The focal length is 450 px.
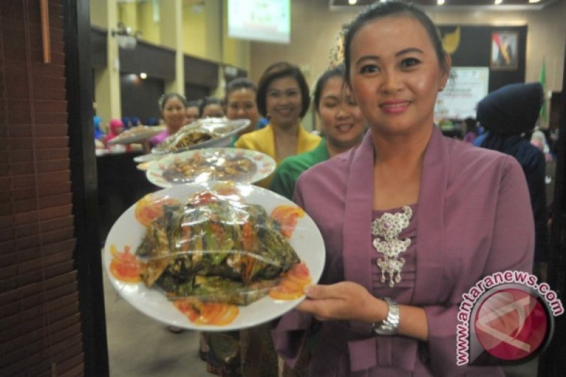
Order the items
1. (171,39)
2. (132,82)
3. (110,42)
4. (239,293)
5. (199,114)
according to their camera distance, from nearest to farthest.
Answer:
(239,293)
(110,42)
(199,114)
(171,39)
(132,82)

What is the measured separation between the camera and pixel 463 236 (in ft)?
2.31

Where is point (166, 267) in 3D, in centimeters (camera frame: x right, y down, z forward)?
(-17, 11, 66)

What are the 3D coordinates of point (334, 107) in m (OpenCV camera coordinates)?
(0.15, -0.23, 1.28)

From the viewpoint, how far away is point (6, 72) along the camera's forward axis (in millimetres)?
840

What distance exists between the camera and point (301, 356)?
36.4 inches

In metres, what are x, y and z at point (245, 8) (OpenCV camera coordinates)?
(-0.28, -1.34, 3.38)

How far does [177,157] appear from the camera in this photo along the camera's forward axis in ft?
3.43

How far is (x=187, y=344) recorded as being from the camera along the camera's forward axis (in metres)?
1.26

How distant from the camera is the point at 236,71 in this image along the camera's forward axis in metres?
8.72

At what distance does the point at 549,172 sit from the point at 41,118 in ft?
4.30

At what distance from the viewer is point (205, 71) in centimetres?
866

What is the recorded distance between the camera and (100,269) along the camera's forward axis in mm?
1035

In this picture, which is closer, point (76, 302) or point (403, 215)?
point (403, 215)

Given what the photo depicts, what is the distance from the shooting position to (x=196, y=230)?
2.20ft

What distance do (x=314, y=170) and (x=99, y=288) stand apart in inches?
22.6

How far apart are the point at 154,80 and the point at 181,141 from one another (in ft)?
20.8

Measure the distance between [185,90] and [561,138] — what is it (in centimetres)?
800

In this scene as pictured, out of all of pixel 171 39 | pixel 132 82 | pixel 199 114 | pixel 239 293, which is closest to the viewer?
pixel 239 293

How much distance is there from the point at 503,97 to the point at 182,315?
1169 millimetres

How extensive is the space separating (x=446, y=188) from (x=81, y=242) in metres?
0.78

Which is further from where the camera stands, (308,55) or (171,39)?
(171,39)

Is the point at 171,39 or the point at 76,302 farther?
the point at 171,39
